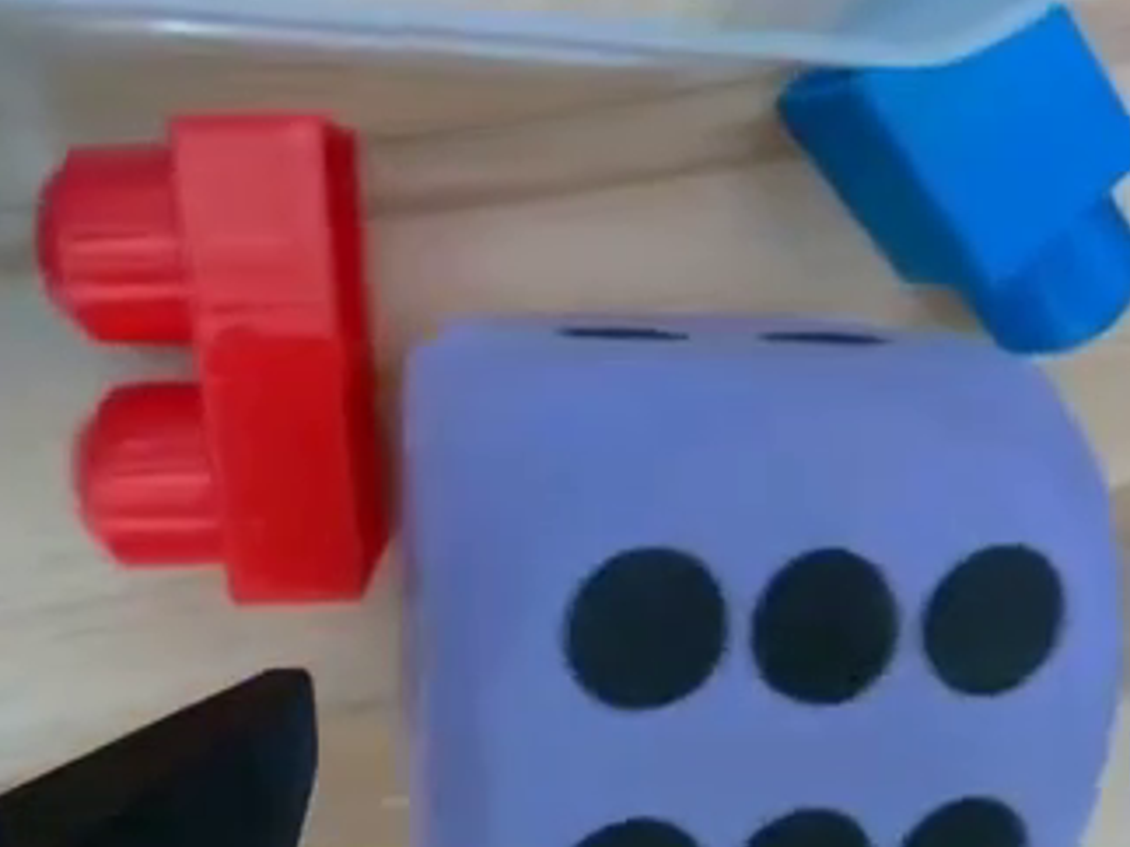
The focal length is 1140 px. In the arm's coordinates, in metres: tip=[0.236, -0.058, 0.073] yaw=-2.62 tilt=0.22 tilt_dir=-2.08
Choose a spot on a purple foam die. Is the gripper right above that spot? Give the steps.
Purple foam die: pixel (753, 680)
Where the gripper would land: (721, 695)
Error right in the image: about 0.004 m
Error up in the image: about 0.000 m
Image right, in the arm's axes = (cos(yaw), sin(yaw)) = (cos(-2.62), sin(-2.62)) = (-0.867, -0.498)
Image up, in the arm's axes = (-sin(yaw), cos(yaw)) = (0.498, -0.867)
Move = error right * image right + error up * image up = 0.004 * (-0.867, -0.498) + 0.000 * (0.498, -0.867) = (-0.003, -0.002) m
Goal = tip + move = (0.236, -0.058) + (-0.003, -0.002) = (0.233, -0.060) m
Distance to move = sqrt((-0.003)^2 + (-0.002)^2) = 0.004 m
Lined up (within 0.02 m)? 0.004 < 0.02, so yes
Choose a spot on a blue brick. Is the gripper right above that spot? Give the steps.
Blue brick: pixel (995, 176)
Where the gripper would land: (721, 695)
Error right in the image: about 0.053 m
Error up in the image: about 0.052 m
Image right, in the arm's axes = (cos(yaw), sin(yaw)) = (cos(-2.62), sin(-2.62)) = (-0.867, -0.498)
Image up, in the arm's axes = (-sin(yaw), cos(yaw)) = (0.498, -0.867)
Move = error right * image right + error up * image up = 0.053 * (-0.867, -0.498) + 0.052 * (0.498, -0.867) = (-0.020, -0.071) m
Goal = tip + move = (0.236, -0.058) + (-0.020, -0.071) = (0.216, -0.129) m
Distance to move = sqrt((-0.020)^2 + (-0.071)^2) = 0.074 m
Lined up (within 0.02 m)? 0.074 >= 0.02, so no
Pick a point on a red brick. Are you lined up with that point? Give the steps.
Red brick: pixel (225, 348)
Where the gripper would land: (721, 695)
Error right in the image: about -0.052 m
Error up in the image: about 0.031 m
Image right, in the arm's axes = (cos(yaw), sin(yaw)) = (cos(-2.62), sin(-2.62)) = (-0.867, -0.498)
Image up, in the arm's axes = (-sin(yaw), cos(yaw)) = (0.498, -0.867)
Move = error right * image right + error up * image up = -0.052 * (-0.867, -0.498) + 0.031 * (0.498, -0.867) = (0.061, -0.001) m
Goal = tip + move = (0.236, -0.058) + (0.061, -0.001) = (0.297, -0.059) m
Distance to move = sqrt(0.061^2 + (-0.001)^2) = 0.061 m
Lined up (within 0.02 m)? 0.061 >= 0.02, so no
